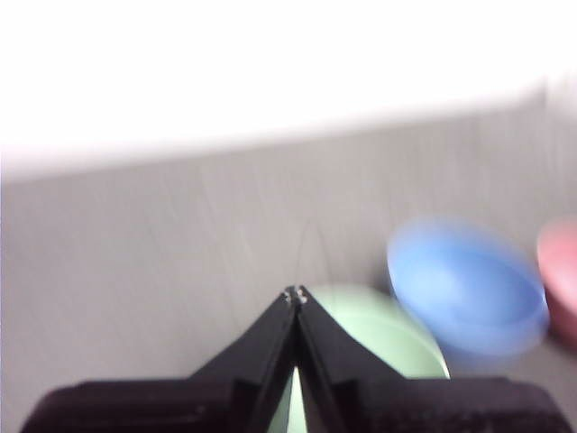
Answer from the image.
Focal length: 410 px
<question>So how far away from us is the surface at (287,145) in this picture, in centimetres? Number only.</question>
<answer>78.4</answer>
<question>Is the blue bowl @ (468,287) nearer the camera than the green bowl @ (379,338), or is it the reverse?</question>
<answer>green bowl</answer>
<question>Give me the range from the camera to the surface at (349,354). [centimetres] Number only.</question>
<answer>8.8</answer>
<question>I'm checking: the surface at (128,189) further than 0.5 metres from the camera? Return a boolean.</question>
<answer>True</answer>
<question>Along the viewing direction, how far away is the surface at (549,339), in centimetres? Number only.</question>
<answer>44.4</answer>
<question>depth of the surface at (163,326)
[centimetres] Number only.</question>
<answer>44.8</answer>
